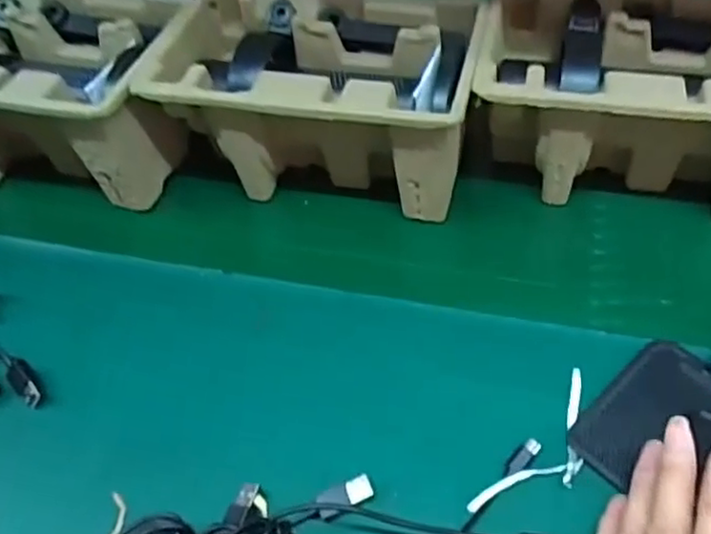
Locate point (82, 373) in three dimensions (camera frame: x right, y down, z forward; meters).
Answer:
(-0.169, 0.066, 0.436)

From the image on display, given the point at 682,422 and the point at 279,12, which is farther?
the point at 279,12

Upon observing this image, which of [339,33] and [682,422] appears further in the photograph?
[339,33]

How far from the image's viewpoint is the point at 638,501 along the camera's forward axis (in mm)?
314

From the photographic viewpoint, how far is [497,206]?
53.3 cm

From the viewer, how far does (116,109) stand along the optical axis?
463 millimetres

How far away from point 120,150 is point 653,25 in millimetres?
400

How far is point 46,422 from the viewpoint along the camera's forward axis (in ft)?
1.414

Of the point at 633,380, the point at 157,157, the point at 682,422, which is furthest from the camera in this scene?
the point at 157,157

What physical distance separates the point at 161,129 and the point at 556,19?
31.6 centimetres

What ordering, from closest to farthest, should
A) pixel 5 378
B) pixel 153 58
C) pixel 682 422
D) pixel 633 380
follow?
pixel 682 422 < pixel 633 380 < pixel 5 378 < pixel 153 58

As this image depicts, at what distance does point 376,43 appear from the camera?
50.9 centimetres

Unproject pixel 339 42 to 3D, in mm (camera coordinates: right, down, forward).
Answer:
(-12, -170, 510)

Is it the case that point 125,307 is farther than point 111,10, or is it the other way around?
point 111,10

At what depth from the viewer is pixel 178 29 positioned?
50.1 centimetres

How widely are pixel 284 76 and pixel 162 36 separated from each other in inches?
4.44

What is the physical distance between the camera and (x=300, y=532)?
0.358 metres

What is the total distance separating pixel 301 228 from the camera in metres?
0.567

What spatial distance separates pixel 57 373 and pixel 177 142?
20.5 centimetres

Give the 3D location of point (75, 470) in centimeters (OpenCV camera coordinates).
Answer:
(-16.6, 12.2, 41.9)

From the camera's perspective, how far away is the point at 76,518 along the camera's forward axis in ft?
1.329

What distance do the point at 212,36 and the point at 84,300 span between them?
8.89 inches

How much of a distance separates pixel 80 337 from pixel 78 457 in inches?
2.93
